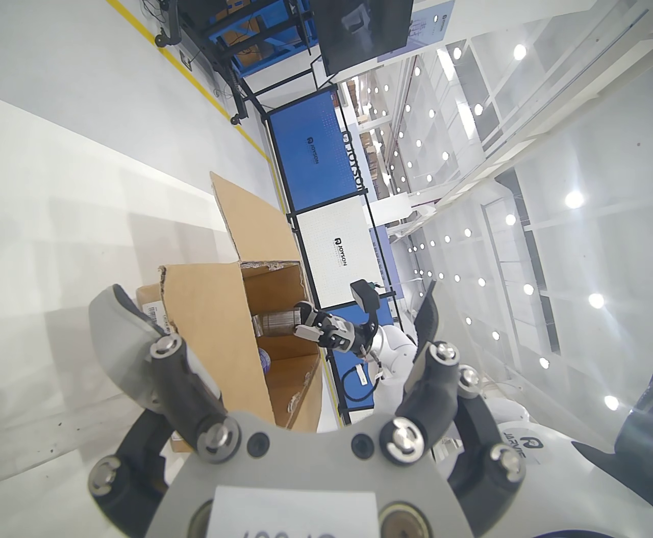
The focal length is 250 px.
> Looking at this photo, is the surface at column 492, row 236 or the surface at column 105, row 181 farther from where the picture was taken?
(A) the surface at column 105, row 181 (B) the surface at column 492, row 236
B
> Distance of the surface at column 273, row 361 from the lens?
(A) 599 millimeters (B) 334 millimeters
A
> How far would I have to move to get from the surface at column 322, row 95 to the surface at column 273, row 361 in a straight line?
(A) 3737 millimeters (B) 2344 millimeters
A
